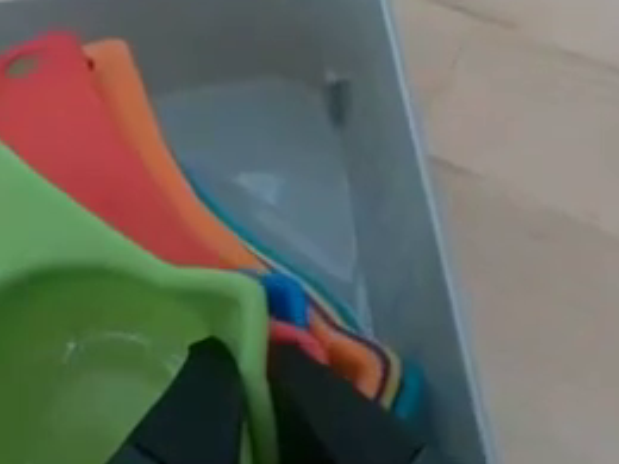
Say the depth of the surface at (220, 443). Give it in centimetres. Format: JSON Answer: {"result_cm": 7.2}
depth of the surface at (510, 384)
Give it in centimetres. Format: JSON Answer: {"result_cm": 19.8}
How far does the camera sit from the surface at (582, 110)? Give it in centimetres. Format: JSON Answer: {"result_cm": 22.8}
Which sits closer to the camera, the surface at (22, 141) or the surface at (596, 272), in this frame? Format: JSON Answer: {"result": "surface at (22, 141)"}
hey which is further back, the surface at (608, 248) or the surface at (244, 324)
Format: JSON Answer: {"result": "surface at (608, 248)"}
